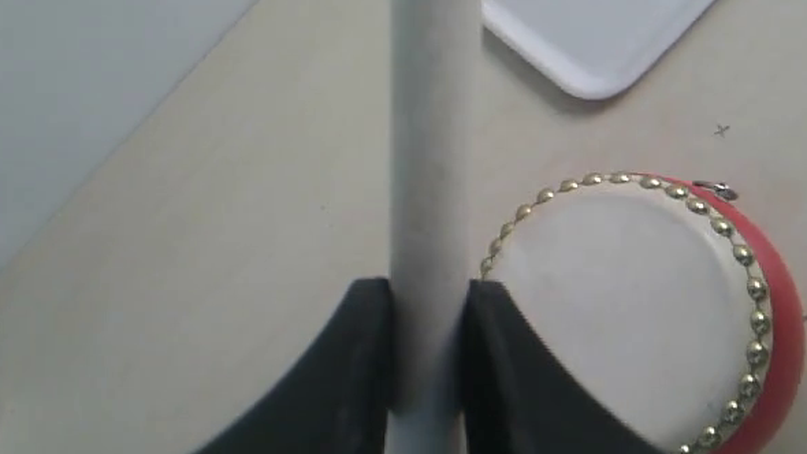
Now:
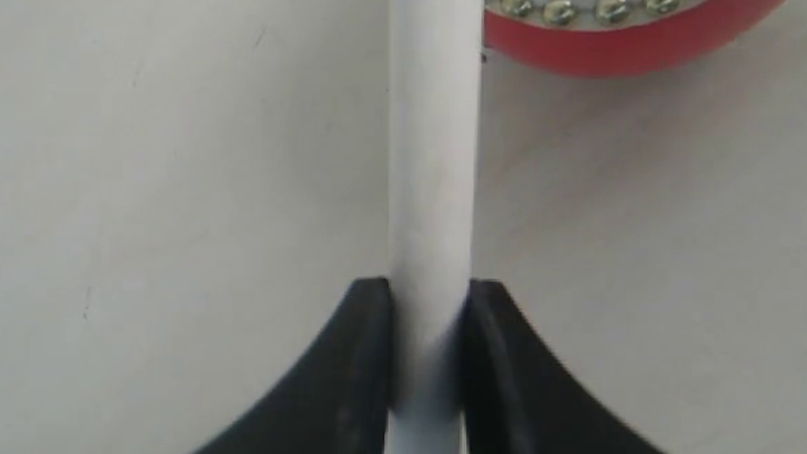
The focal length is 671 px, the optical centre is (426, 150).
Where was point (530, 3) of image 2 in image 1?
out of view
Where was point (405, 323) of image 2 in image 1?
moved
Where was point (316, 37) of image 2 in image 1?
hidden
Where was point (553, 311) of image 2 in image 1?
out of view
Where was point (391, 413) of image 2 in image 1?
moved
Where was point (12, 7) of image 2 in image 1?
[231, 364]
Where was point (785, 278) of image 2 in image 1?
out of view
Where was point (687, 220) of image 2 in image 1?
out of view
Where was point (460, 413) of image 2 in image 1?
on the gripper
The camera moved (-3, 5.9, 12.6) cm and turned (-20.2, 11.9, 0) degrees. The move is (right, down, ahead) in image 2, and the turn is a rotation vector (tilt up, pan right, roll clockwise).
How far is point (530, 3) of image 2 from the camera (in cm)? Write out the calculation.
In image 1: out of view, so can't triangulate
Depth ≈ 17.4 cm
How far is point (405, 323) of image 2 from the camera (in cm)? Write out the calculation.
In image 1: it moved, so can't triangulate
Depth ≈ 10.5 cm
